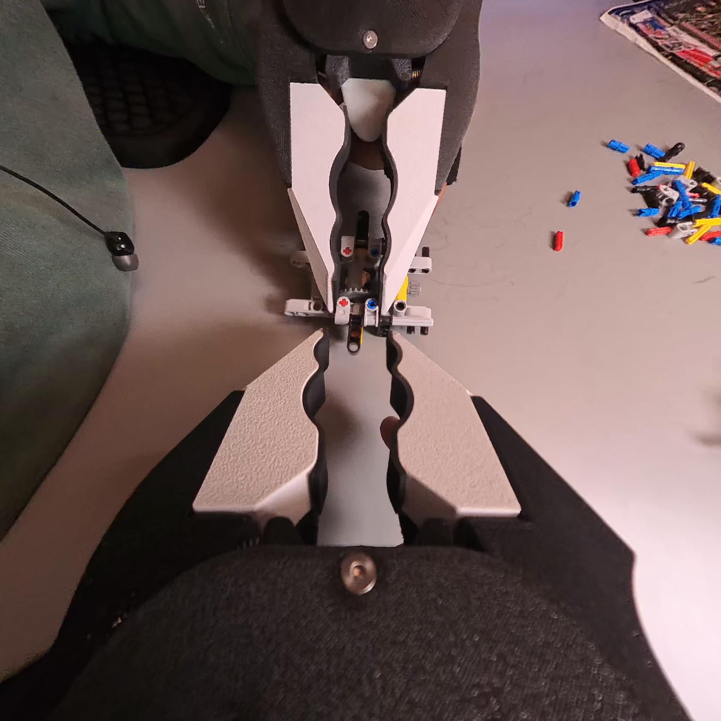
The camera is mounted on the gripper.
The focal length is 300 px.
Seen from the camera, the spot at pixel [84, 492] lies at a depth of 6.2 inches.
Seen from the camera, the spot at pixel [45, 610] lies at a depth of 5.5 inches.
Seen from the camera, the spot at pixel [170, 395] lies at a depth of 6.9 inches.
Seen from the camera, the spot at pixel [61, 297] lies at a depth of 6.0 inches.
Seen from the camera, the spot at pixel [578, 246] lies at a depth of 8.5 inches.
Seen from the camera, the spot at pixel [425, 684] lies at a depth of 1.5 inches.
